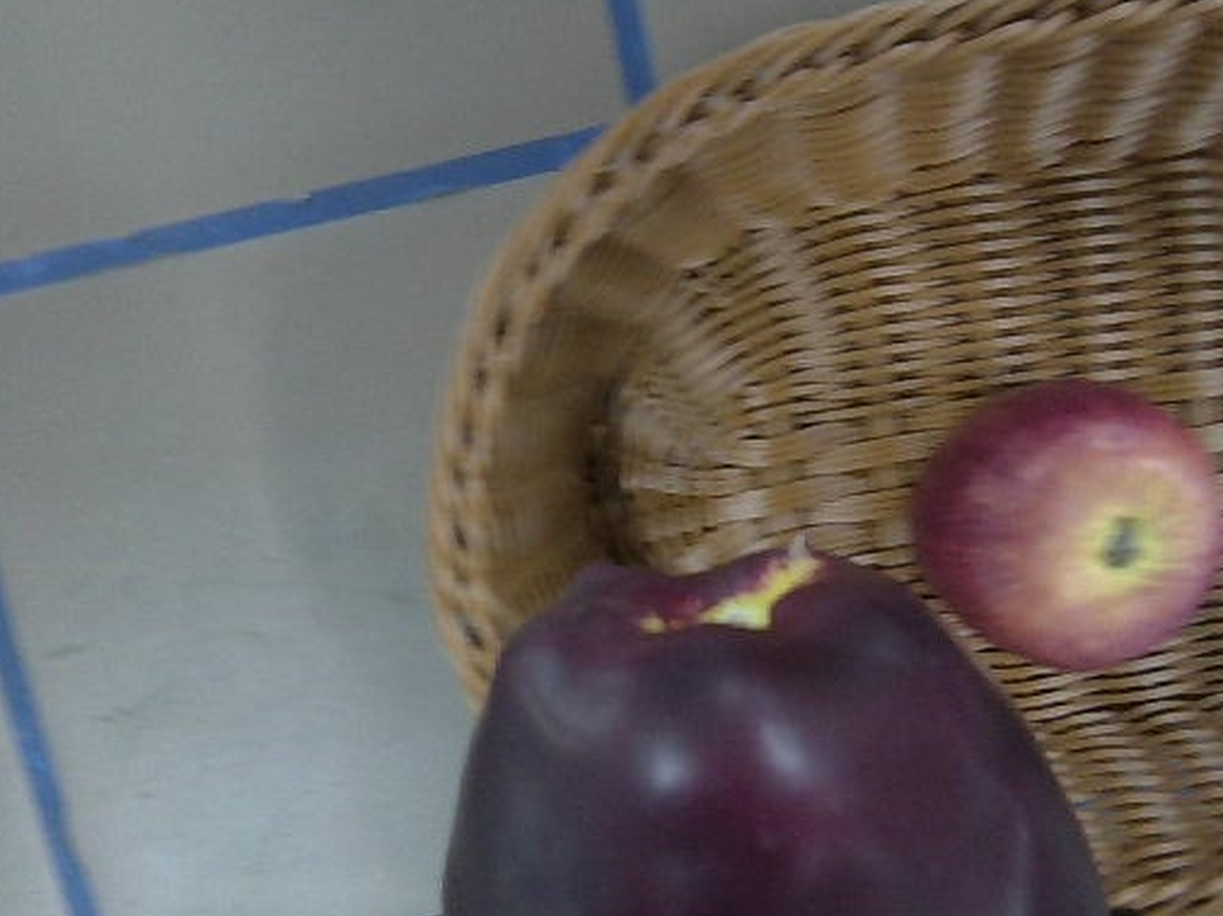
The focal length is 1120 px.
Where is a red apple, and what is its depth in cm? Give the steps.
Location: (1069, 520)
Endpoints: (955, 433), (1195, 613)
Size in pixels = sqrt((1195 - 955)^2 + (613 - 433)^2) = 300 px
Real size ≈ 7.6 cm
Distance = focal length * real size / size in pixels = 1120 * 7.6 / 300 = 28.4 cm
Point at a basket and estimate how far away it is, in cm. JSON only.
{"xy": [1158, 182], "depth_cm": 33.0}
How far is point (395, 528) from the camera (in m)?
0.356
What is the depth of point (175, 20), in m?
0.333
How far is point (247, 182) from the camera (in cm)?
34.0
